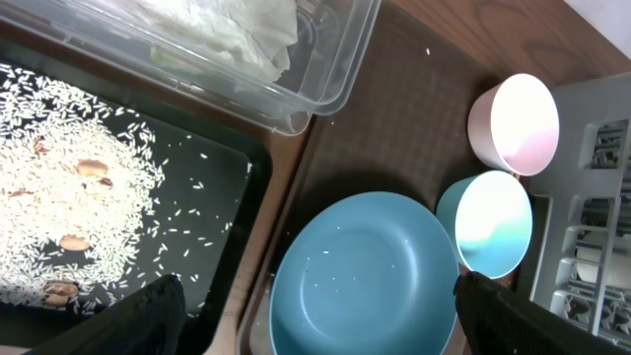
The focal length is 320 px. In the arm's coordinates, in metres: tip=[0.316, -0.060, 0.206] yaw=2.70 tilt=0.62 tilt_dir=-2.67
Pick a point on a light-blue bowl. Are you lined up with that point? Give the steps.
Light-blue bowl: at (483, 211)
Where the gripper would land if lowered vertically: (224, 219)
Gap right in the image ≈ 0.306 m
Gap up in the image ≈ 0.001 m
Image right, in the arm's axes = (cos(yaw), sin(yaw)) = (cos(2.70), sin(2.70)) = (-0.904, 0.427)
Image up, in the arm's axes = (-sin(yaw), cos(yaw)) = (-0.427, -0.904)
Move = gap right × image right + gap up × image up = 0.306 × (-0.904, 0.427) + 0.001 × (-0.427, -0.904) = (-0.277, 0.130) m
Target = tip + move = (0.316, -0.060) + (-0.277, 0.130) = (0.039, 0.070) m
Distance to move = √((-0.277)² + 0.130²) = 0.306 m
Lined up (within 0.02 m)? 0.306 ≥ 0.02, so no
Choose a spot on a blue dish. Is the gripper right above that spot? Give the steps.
Blue dish: at (362, 297)
Where the gripper would land if lowered vertically: (224, 219)
Gap right in the image ≈ 0.140 m
Gap up in the image ≈ -0.085 m
Image right, in the arm's axes = (cos(yaw), sin(yaw)) = (cos(2.70), sin(2.70)) = (-0.904, 0.427)
Image up, in the arm's axes = (-sin(yaw), cos(yaw)) = (-0.427, -0.904)
Move = gap right × image right + gap up × image up = 0.140 × (-0.904, 0.427) + (-0.085) × (-0.427, -0.904) = (-0.090, 0.137) m
Target = tip + move = (0.316, -0.060) + (-0.090, 0.137) = (0.226, 0.077) m
Distance to move = √((-0.090)² + 0.137²) = 0.164 m
Lined up (within 0.02 m)? 0.164 ≥ 0.02, so no
